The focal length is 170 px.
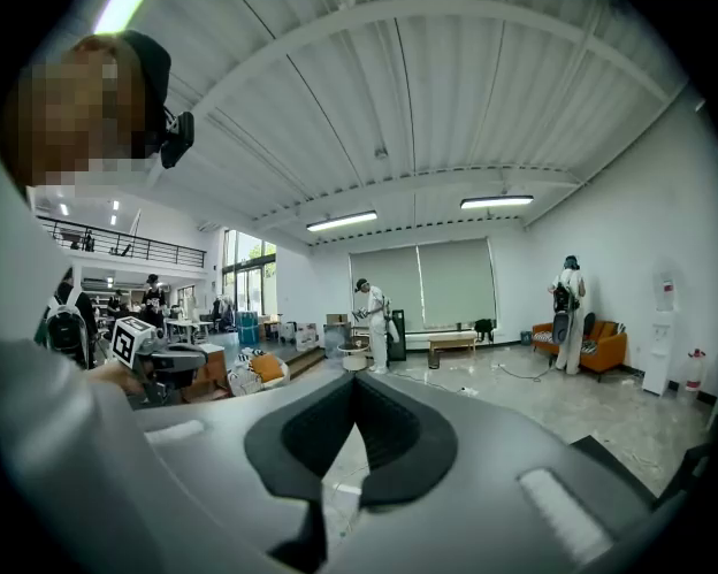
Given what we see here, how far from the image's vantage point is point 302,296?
511.1 cm

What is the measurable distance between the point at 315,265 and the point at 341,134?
3.87 m

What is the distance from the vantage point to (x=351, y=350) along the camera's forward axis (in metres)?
3.20

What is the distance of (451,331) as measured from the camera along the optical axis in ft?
13.24

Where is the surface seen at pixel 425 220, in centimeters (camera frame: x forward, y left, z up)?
(374.6, -153.0, 154.0)

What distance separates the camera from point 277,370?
7.807 ft

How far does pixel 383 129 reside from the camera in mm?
1404

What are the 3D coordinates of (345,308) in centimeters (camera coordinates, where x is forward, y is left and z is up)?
(473.2, 36.3, -60.3)

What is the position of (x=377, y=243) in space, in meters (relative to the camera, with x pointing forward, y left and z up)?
(4.540, -0.507, 1.165)

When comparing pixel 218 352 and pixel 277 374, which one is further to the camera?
pixel 277 374

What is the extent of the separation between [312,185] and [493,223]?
4323mm

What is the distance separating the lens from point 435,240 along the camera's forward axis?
4.12 meters

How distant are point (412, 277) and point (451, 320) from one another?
147.6 cm

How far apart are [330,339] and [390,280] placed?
214.8 centimetres

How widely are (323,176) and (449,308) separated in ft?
13.01

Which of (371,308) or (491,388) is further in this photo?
(371,308)

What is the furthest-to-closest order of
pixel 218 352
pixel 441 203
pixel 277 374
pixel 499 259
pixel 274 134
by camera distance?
1. pixel 499 259
2. pixel 441 203
3. pixel 277 374
4. pixel 218 352
5. pixel 274 134

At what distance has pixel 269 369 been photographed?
2.35m

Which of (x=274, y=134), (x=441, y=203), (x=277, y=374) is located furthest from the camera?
(x=441, y=203)

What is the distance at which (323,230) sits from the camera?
398.2cm

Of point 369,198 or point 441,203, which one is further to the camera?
point 441,203

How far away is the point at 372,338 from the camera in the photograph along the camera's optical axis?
303.4cm

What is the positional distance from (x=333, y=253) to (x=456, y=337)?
380.3cm
